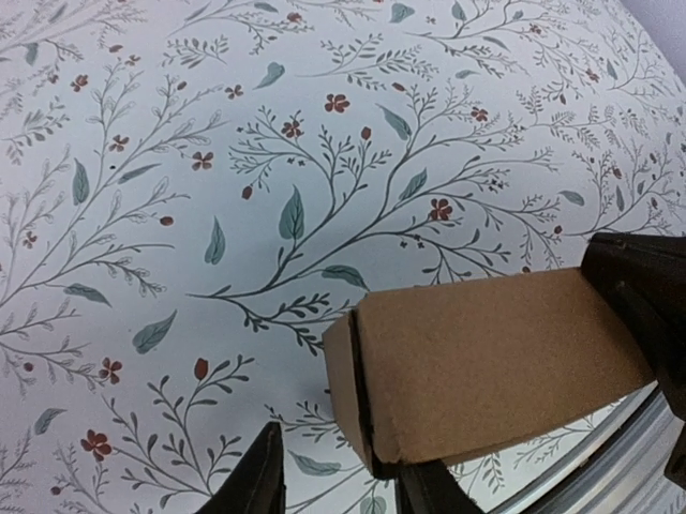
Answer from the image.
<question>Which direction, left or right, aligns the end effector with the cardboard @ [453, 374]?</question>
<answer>right</answer>
